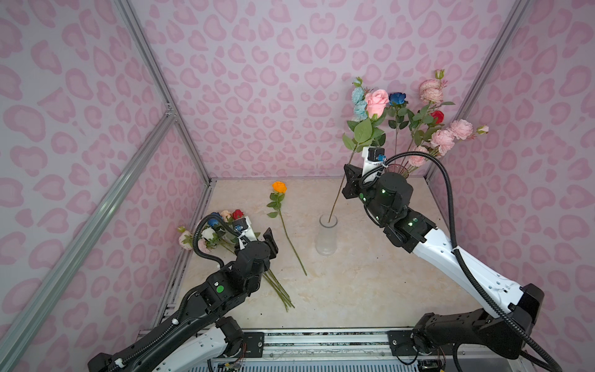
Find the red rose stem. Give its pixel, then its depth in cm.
(438, 117), 90.7 cm
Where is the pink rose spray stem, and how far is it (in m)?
(431, 91), 0.832 m
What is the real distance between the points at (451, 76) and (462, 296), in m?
0.82
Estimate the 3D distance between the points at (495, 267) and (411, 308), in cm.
35.4
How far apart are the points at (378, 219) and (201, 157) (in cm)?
95.8
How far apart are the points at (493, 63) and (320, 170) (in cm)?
78.8
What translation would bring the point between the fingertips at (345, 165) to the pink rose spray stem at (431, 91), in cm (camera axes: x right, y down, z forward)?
33.4, -28.7, 15.4
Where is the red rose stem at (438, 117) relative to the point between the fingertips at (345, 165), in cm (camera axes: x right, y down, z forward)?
40.3, -22.1, 22.9
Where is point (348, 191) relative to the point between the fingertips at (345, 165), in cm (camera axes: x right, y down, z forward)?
-0.6, 7.9, -7.7
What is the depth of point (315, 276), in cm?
89.7
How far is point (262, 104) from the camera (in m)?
0.96
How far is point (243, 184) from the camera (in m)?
1.20
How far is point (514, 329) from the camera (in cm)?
34.7
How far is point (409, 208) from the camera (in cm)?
54.7
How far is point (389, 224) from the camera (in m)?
0.52
